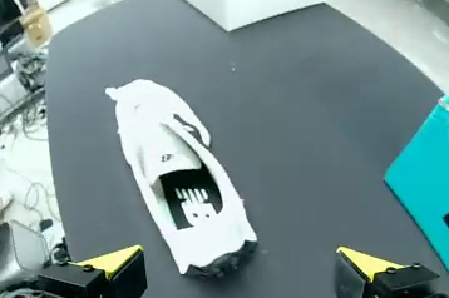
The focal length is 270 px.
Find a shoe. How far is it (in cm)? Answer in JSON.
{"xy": [191, 195], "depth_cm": 28.2}
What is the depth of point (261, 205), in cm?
31.5
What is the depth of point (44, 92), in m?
1.48
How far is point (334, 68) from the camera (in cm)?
44.2
